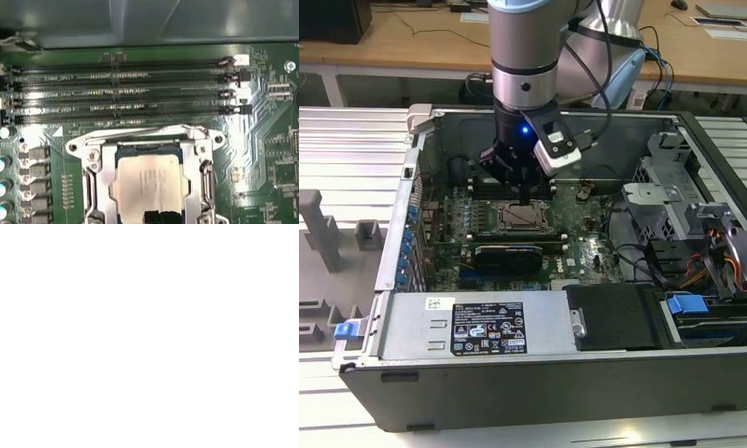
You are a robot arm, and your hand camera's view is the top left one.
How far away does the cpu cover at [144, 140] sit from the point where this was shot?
roughly 20.7 cm
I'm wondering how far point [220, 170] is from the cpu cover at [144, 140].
roughly 5.5 cm
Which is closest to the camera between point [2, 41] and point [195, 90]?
point [2, 41]
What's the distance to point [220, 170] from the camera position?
roughly 21.5 cm
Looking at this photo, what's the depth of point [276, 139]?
roughly 21.9 cm
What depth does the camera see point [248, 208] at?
roughly 21.7 cm
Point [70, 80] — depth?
roughly 20.2 cm
